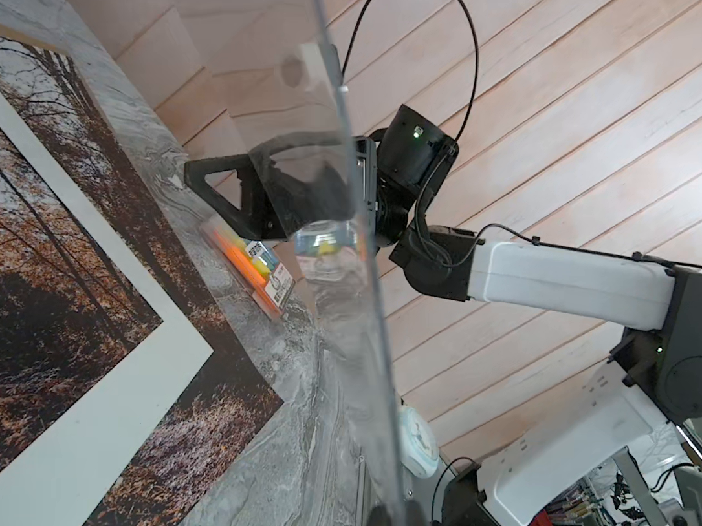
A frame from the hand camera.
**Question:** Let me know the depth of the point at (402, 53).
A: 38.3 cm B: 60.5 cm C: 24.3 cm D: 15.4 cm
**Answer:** B

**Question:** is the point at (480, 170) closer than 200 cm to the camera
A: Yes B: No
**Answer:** A

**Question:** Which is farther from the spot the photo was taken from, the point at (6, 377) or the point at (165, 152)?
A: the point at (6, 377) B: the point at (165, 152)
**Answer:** B

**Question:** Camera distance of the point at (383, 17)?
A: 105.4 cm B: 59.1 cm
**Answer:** B

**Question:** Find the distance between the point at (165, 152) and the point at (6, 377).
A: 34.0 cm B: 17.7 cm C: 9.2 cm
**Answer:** A

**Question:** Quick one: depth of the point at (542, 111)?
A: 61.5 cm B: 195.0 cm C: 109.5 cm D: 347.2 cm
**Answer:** A

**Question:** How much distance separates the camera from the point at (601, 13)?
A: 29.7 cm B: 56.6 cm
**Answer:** B

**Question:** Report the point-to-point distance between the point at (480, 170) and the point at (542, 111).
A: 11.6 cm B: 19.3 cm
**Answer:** A

